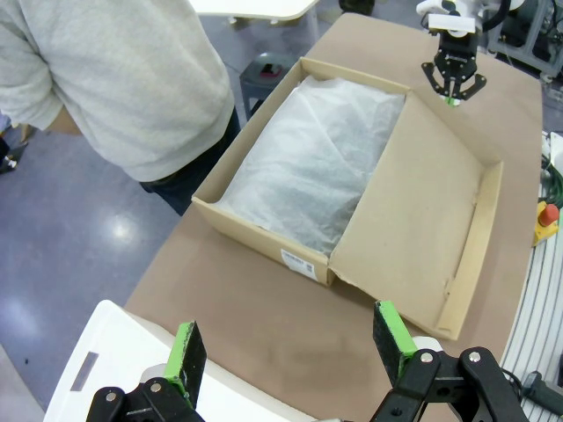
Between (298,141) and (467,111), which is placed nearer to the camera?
(298,141)

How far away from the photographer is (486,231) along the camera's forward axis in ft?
1.386

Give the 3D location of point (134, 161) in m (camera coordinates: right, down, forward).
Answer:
(-0.309, -0.134, 0.579)

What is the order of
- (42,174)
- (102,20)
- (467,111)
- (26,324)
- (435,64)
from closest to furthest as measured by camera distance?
1. (102,20)
2. (435,64)
3. (467,111)
4. (26,324)
5. (42,174)

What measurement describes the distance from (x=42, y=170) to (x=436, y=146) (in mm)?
2620

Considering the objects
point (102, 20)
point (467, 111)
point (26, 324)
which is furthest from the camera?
point (26, 324)

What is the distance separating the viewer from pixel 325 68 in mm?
498

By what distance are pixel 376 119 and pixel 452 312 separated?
12.16 inches

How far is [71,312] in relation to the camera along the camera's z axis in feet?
4.768

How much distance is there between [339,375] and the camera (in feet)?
1.358

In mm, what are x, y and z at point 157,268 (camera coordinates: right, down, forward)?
(-224, 70, 515)

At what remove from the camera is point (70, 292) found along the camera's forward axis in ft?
4.929

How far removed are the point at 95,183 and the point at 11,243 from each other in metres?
0.887

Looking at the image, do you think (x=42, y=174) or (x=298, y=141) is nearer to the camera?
(x=298, y=141)

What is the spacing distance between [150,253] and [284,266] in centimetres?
126.9

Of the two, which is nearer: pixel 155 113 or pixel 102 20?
pixel 102 20

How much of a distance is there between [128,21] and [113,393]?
0.512 meters

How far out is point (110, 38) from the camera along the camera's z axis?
371mm

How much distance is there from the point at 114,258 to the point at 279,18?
144.4cm

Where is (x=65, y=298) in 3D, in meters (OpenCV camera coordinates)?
(-1.278, 0.406, 1.489)

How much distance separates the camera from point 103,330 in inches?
14.39

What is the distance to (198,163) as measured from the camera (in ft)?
2.355

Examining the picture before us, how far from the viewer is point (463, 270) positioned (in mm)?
433
